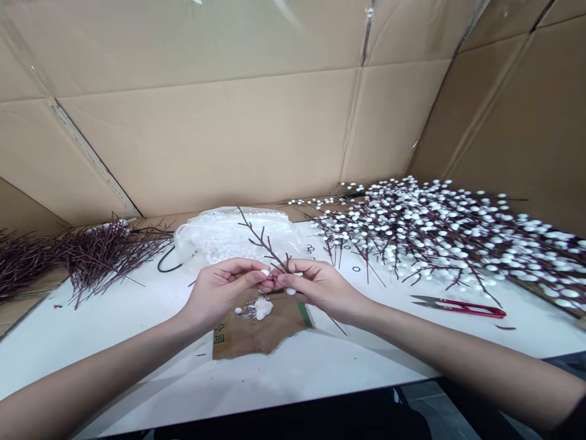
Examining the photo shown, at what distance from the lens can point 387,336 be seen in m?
0.229

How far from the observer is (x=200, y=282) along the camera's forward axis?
21.3 cm

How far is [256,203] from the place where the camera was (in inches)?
26.74

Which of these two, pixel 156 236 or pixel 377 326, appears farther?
pixel 156 236

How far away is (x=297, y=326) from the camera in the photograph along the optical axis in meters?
0.284

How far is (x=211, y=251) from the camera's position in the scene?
0.418 metres

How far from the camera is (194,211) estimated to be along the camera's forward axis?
0.612 meters

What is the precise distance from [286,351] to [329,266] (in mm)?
160

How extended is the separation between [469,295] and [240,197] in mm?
596

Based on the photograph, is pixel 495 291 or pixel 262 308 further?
pixel 495 291

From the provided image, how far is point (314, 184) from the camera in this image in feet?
2.207

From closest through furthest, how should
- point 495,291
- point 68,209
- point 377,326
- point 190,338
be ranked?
point 190,338 < point 377,326 < point 495,291 < point 68,209

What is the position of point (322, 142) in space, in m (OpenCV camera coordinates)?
(0.082, -0.306, 0.587)

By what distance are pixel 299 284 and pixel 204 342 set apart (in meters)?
0.195

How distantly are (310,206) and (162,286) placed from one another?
483 mm

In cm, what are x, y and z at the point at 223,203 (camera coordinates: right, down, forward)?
(-24.8, -7.9, 64.7)

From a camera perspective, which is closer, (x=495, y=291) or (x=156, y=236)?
(x=495, y=291)

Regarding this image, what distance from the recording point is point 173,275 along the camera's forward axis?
362 millimetres

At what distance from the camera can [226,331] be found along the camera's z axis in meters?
0.269

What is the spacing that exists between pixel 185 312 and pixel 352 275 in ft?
0.970

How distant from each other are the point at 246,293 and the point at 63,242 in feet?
1.544

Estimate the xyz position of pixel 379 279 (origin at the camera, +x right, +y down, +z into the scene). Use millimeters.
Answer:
(148, 140, 374)

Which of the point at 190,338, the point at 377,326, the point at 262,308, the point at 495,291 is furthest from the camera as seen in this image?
the point at 495,291
